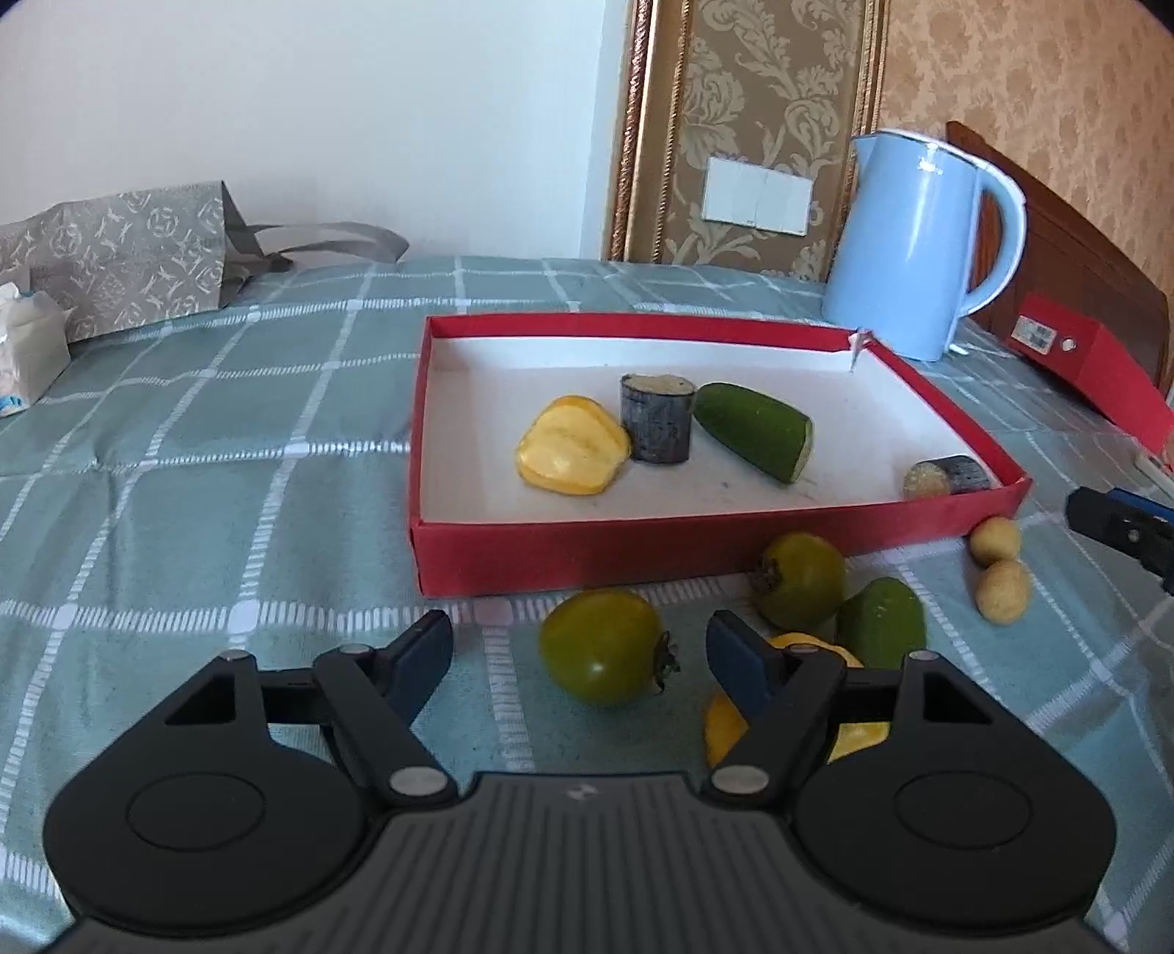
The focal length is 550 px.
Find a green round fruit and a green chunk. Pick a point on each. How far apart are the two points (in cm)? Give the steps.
Green round fruit: at (602, 646), depth: about 14.4 cm
Green chunk: at (881, 624), depth: about 15.4 cm
Gap in the image plane: about 9.1 cm
Depth gap = 15.4 - 14.4 = 1.0 cm
Distance = sqrt(gap in the image plane^2 + depth gap^2) = sqrt(9.1^2 + 1.0^2) = 9.2 cm
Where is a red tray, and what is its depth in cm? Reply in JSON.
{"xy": [661, 551], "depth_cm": 18.8}
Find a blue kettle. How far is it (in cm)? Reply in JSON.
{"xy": [918, 243], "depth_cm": 43.6}
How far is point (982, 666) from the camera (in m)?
0.175
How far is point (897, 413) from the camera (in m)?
0.343
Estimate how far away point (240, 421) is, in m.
0.262
